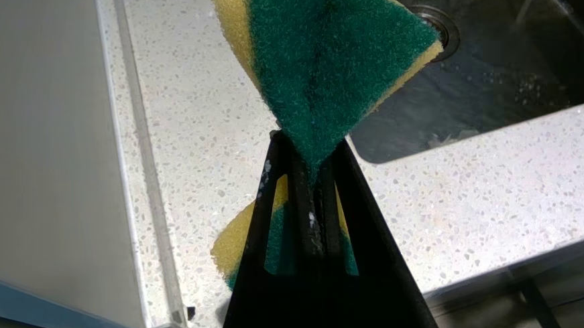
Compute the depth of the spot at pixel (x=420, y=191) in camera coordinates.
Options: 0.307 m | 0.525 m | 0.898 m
0.307 m

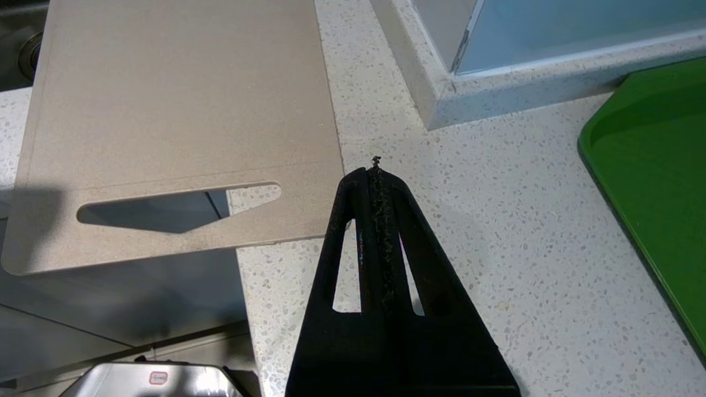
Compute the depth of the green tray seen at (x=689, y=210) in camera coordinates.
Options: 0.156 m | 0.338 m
0.338 m

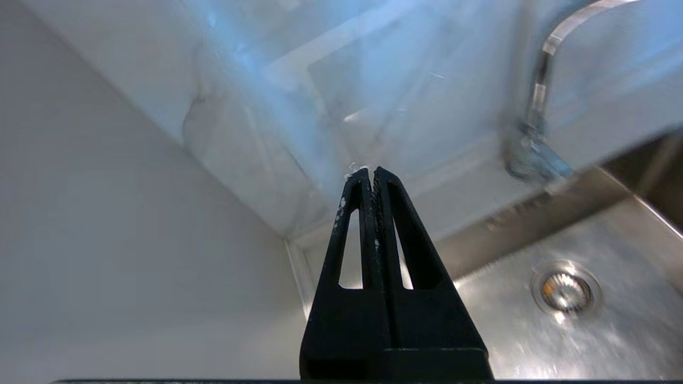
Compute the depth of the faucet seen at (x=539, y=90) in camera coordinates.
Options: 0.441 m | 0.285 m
0.441 m

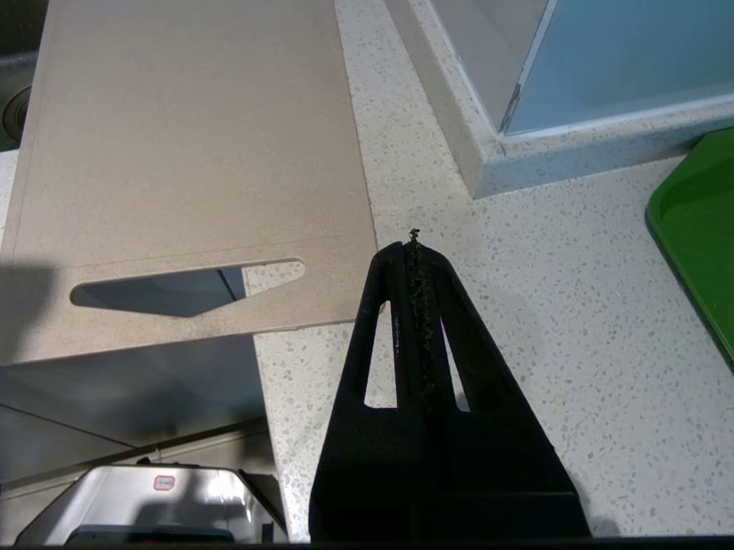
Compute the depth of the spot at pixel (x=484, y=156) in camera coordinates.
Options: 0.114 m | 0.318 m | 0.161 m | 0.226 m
0.318 m

